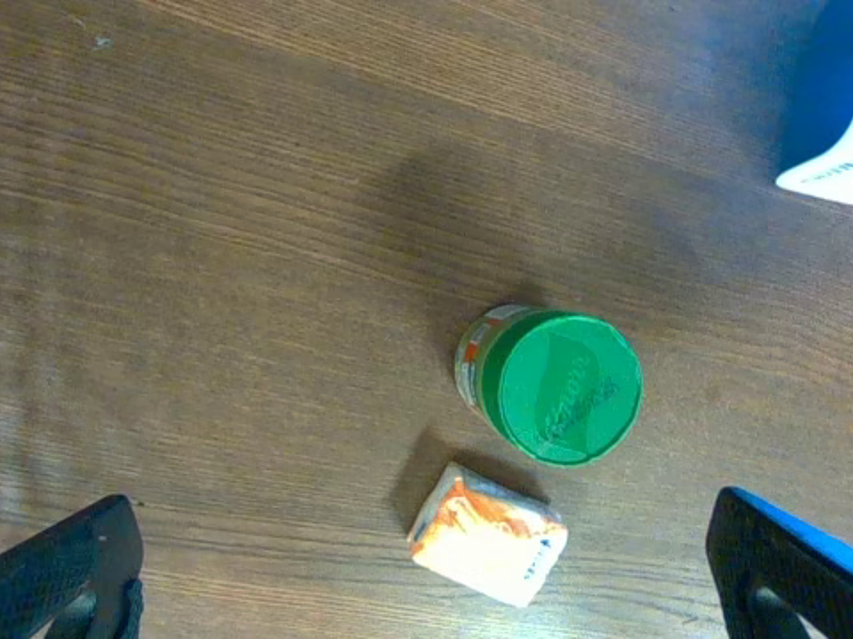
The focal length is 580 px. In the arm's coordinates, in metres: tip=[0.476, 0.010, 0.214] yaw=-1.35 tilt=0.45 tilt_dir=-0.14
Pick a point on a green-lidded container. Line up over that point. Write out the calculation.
Green-lidded container: pixel (546, 364)
Spot straight below the gripper: (356, 368)
Gap right in the picture ≈ 0.075 m
Gap up in the picture ≈ 0.011 m
Picture right, in the arm's axes = (cos(yaw), sin(yaw)) = (cos(-1.35), sin(-1.35)) = (0.219, -0.976)
Picture up, in the arm's axes = (-sin(yaw), cos(yaw)) = (0.976, 0.219)
Move = gap right × picture right + gap up × picture up = 0.075 × (0.219, -0.976) + 0.011 × (0.976, 0.219) = (0.027, -0.071) m
Target = tip + move = (0.476, 0.010) + (0.027, -0.071) = (0.503, -0.061) m
Length of the move = √(0.027² + (-0.071)²) = 0.076 m
Already lined up (within 0.02 m)? 0.076 ≥ 0.02, so no
